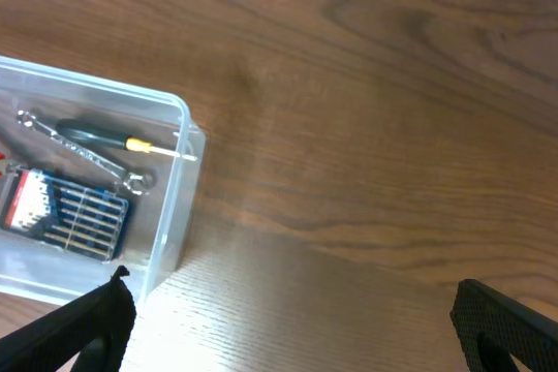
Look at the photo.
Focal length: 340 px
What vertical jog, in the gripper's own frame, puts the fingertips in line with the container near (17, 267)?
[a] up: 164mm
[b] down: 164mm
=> [b] down: 164mm
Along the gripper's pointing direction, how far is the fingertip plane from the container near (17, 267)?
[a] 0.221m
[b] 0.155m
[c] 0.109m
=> [a] 0.221m
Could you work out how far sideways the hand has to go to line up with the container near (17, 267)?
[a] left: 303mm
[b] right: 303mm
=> [a] left: 303mm
